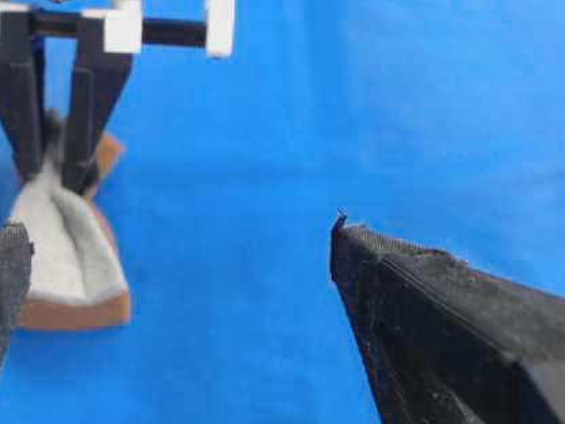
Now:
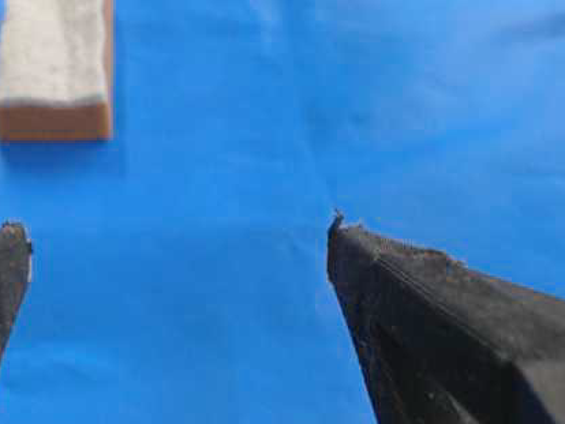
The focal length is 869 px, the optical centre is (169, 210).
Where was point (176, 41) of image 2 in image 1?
[204, 189]
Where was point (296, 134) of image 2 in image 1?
[342, 328]
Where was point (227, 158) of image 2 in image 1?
[259, 362]
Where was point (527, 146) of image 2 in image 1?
out of view
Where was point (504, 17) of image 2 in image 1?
out of view
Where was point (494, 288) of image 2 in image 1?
on the gripper
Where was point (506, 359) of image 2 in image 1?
on the gripper
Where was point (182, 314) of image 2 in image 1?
out of view
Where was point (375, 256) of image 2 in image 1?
on the gripper
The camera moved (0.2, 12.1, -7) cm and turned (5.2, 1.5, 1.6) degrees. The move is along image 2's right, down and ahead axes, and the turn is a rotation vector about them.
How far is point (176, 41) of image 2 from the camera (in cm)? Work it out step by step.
In image 1: (204, 189)
Lens distortion: small
With the camera's turn undone = (204, 189) rotated by (-5.2, -1.5, -1.6) degrees = (182, 267)
Shift in y = 267 - 41 = 226 px
Pixels from centre = 267 - 210 = 57 px
Depth = (focal length · move down - pixels from centre · move ahead) / shift = (869 · 12.1 - 57 · (-7)) / 226 = (10514.9 - (-399)) / 226 = 10913.9 / 226 = 48.3 cm
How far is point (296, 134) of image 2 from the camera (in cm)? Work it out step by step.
In image 1: (342, 328)
Lens distortion: small
With the camera's turn undone = (342, 328) rotated by (-5.2, -1.5, -1.6) degrees = (325, 404)
Shift in y = 404 - 134 = 270 px
Pixels from centre = 404 - 210 = 194 px
Depth = (focal length · move down - pixels from centre · move ahead) / shift = (869 · 12.1 - 194 · (-7)) / 270 = (10514.9 - (-1358)) / 270 = 11872.9 / 270 = 44.0 cm
